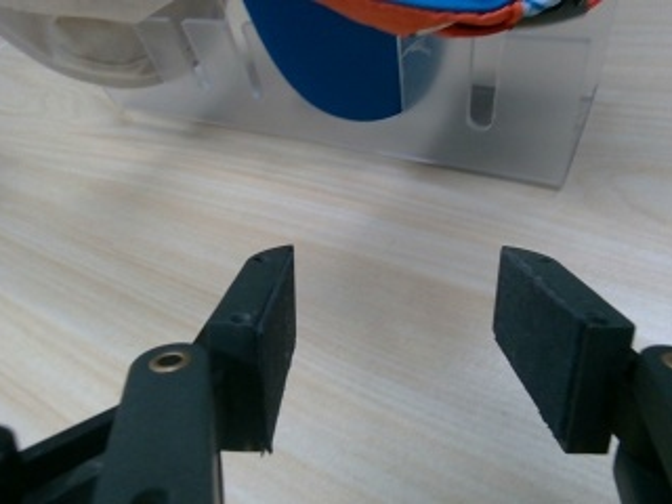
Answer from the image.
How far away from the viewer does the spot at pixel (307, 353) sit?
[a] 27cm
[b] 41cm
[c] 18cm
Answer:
[c]
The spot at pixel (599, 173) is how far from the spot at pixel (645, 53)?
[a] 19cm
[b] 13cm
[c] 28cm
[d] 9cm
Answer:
[d]
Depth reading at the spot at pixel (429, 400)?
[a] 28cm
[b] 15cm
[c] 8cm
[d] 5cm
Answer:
[b]
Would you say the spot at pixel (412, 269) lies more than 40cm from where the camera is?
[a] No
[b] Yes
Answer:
[a]
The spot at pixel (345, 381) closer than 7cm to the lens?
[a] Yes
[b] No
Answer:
[b]
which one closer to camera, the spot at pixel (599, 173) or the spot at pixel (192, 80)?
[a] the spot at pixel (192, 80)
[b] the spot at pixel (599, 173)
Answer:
[b]
